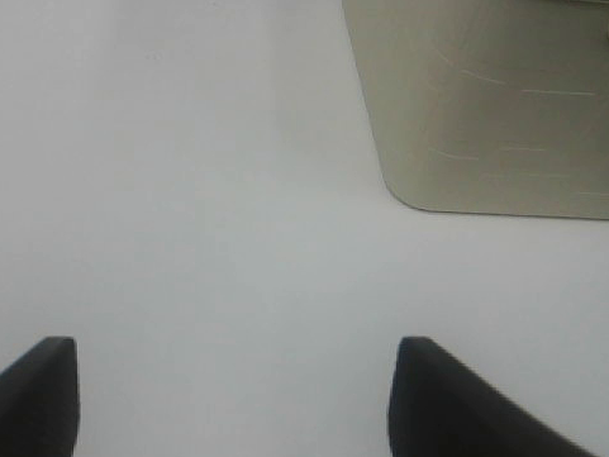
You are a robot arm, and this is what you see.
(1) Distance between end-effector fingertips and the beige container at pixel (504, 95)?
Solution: 34.2cm
